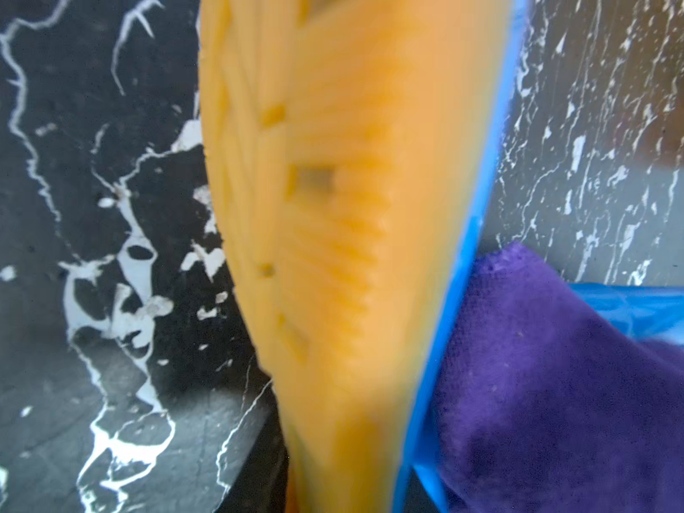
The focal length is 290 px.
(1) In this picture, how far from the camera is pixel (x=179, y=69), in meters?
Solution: 0.086 meters
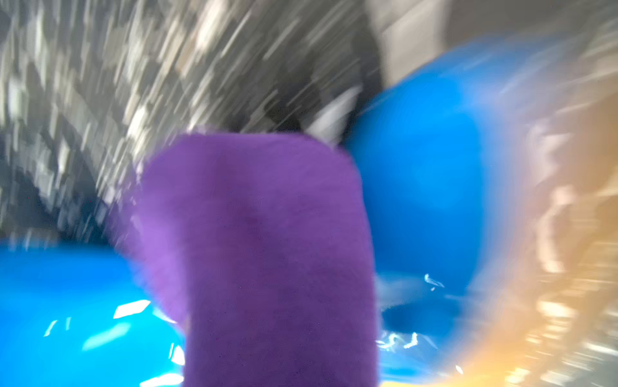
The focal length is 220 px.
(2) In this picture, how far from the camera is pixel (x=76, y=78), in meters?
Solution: 0.119 meters
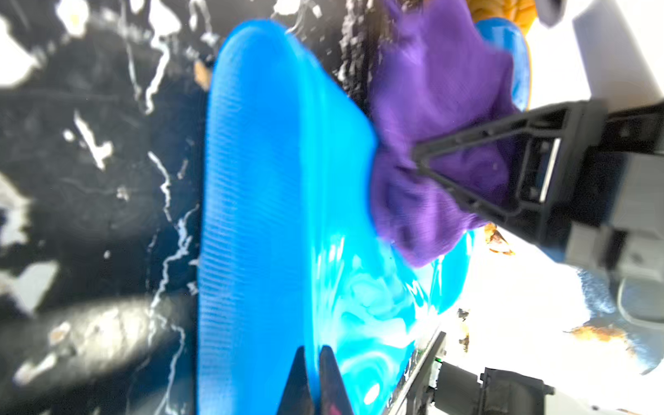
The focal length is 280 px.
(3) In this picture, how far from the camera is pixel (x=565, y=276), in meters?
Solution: 0.598 meters
